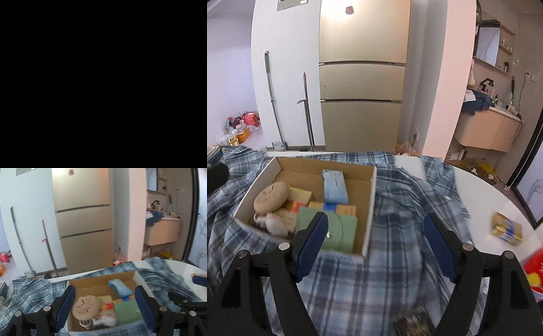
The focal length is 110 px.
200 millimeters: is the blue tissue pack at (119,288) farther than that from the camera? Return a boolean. True
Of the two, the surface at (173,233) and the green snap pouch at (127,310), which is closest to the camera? green snap pouch at (127,310)
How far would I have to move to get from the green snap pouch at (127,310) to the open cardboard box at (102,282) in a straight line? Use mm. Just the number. 143
